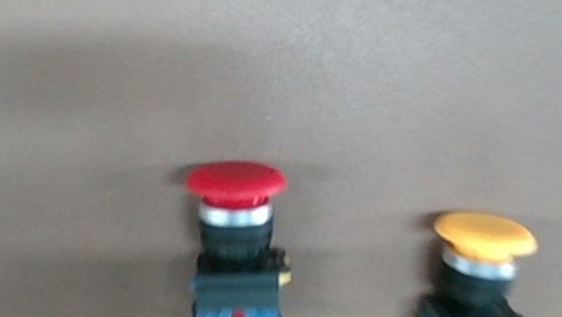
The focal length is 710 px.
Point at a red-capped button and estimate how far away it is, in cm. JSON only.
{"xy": [237, 183], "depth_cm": 26.9}
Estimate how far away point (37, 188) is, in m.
0.29
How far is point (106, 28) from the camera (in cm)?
27.6
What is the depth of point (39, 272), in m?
0.29
